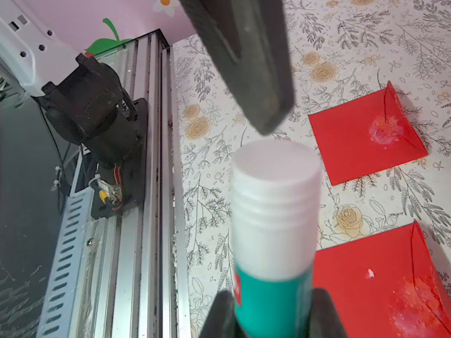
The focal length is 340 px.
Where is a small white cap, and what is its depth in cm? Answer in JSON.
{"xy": [277, 169], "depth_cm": 7.1}
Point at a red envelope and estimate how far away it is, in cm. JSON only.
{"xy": [377, 275], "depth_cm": 31.0}
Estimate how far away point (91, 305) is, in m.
0.37
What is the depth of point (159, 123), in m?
0.54
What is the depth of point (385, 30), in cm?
53.2
